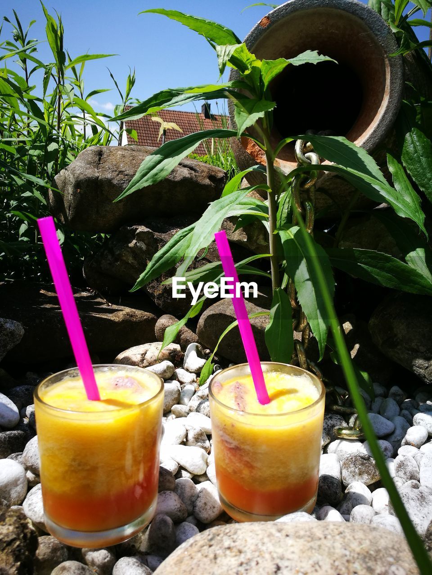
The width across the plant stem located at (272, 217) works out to 0.6 cm.
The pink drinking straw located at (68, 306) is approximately 0.8 cm in width.
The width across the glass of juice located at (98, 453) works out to 6.9 cm.
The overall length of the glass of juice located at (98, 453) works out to 10.6 cm.
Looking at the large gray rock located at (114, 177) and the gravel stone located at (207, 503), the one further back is the large gray rock.
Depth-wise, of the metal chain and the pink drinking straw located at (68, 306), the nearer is the pink drinking straw.
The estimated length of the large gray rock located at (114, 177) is 21.4 cm.
